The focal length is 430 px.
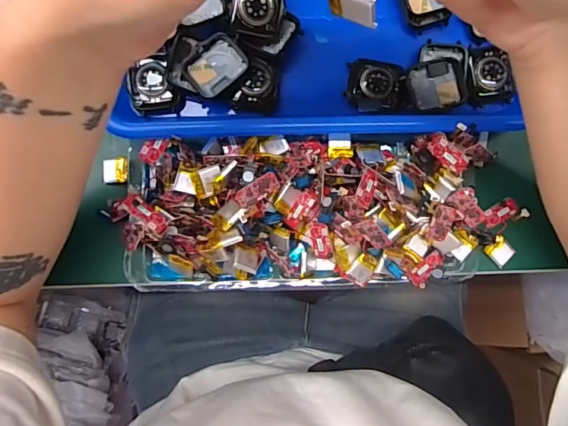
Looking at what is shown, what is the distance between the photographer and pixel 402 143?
32.9 centimetres

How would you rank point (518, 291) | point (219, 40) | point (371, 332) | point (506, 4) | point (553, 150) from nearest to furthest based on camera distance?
point (506, 4)
point (553, 150)
point (219, 40)
point (371, 332)
point (518, 291)

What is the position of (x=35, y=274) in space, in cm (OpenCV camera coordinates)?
(-15.0, 3.7, 27.8)

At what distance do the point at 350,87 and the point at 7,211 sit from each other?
22.8 centimetres

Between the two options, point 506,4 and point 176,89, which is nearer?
point 506,4

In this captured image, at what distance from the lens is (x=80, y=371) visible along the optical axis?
0.79m

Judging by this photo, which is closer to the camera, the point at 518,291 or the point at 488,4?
the point at 488,4

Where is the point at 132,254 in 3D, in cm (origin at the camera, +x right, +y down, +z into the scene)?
(-11.0, 3.0, 33.0)

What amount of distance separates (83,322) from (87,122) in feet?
2.43

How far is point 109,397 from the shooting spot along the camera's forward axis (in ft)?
2.53

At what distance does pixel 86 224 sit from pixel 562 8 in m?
0.32

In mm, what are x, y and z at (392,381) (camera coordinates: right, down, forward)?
(95, 146, 370)

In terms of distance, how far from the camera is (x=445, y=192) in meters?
0.32

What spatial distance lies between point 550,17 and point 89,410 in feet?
2.68

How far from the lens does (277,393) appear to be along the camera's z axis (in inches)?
13.48

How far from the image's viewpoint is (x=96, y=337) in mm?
840

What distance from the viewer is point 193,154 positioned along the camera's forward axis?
319mm

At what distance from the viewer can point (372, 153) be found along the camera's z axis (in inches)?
12.82

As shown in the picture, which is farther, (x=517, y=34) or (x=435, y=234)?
(x=435, y=234)

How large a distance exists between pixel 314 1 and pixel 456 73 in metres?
0.12

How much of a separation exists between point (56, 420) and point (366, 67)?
0.31 m

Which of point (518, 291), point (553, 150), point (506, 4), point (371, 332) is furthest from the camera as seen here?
point (518, 291)

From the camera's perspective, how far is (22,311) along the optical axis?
29.2cm
